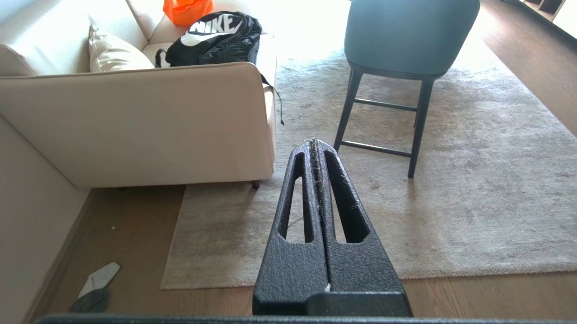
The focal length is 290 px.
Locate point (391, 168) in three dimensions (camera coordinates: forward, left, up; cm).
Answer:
(138.3, -48.9, -1.6)

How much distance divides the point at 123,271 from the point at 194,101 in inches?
29.43

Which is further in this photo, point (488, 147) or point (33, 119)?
point (488, 147)

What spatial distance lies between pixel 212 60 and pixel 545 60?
7.022 feet

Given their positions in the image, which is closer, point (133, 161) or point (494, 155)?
point (133, 161)

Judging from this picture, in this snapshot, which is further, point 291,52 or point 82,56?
point 291,52

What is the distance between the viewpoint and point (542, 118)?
1552mm

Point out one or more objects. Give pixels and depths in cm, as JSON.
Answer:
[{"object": "small pale grey-green terry cloth", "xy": [96, 281], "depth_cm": 110.5}]

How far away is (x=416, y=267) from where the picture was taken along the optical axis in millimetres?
1077

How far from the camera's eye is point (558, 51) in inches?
77.22

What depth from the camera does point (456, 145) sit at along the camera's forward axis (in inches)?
57.25

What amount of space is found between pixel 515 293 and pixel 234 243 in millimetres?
1038

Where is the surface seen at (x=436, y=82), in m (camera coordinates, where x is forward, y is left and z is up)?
(1.799, -0.917, 0.515)

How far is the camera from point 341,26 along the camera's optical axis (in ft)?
7.607

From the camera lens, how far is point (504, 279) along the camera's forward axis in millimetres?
1045

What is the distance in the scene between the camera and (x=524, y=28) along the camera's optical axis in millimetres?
2191

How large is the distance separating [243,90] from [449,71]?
1.575 metres

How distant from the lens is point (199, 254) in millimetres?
1154
